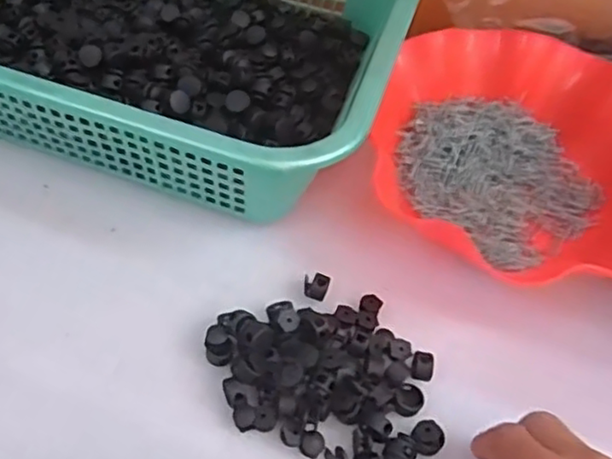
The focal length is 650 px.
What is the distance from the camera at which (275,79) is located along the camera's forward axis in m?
0.497

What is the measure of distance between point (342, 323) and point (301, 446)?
0.080m

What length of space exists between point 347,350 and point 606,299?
0.185 m

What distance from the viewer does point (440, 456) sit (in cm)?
37.7

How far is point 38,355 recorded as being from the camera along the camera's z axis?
39.7 cm

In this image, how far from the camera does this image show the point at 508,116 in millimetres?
521

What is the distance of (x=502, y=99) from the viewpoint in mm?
527

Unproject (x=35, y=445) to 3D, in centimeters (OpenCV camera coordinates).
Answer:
(-15.8, 12.6, 36.8)

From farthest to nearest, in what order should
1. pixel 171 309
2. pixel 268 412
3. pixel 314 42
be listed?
pixel 314 42 → pixel 171 309 → pixel 268 412

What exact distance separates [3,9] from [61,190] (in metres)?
0.189

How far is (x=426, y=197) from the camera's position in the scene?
482 mm

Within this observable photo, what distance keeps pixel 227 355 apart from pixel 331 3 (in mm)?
347

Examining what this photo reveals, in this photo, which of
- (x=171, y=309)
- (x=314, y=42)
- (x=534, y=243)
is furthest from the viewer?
(x=314, y=42)

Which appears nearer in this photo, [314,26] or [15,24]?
[15,24]

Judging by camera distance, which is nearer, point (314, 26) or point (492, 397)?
point (492, 397)

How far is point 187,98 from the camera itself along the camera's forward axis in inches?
17.34

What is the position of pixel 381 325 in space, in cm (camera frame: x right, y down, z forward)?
(4.5, 5.9, 41.9)

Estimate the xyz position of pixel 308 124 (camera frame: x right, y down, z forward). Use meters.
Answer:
(0.001, -0.074, 0.460)

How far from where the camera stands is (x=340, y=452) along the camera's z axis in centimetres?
36.8

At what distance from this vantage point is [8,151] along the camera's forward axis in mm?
456

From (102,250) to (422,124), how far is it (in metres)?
0.256

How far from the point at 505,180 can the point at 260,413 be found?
0.256m

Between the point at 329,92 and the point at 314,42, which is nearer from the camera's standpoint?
the point at 329,92
